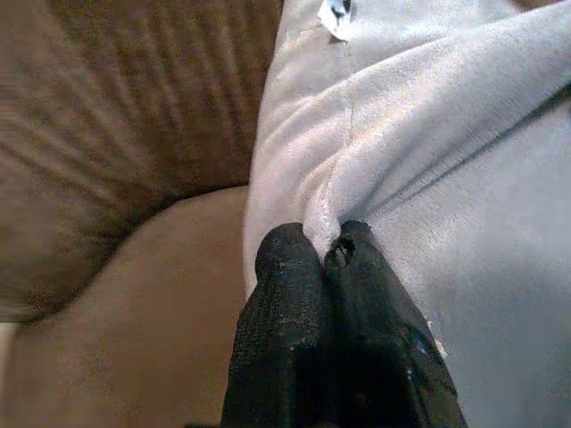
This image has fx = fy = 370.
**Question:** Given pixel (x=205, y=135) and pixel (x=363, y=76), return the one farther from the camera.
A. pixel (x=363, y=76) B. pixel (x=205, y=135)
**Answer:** B

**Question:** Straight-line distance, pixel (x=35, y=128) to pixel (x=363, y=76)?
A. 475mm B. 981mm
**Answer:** A

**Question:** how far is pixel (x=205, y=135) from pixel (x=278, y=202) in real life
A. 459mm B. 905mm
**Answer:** A

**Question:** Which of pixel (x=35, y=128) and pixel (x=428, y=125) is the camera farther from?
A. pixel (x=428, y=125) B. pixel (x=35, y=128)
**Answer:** B

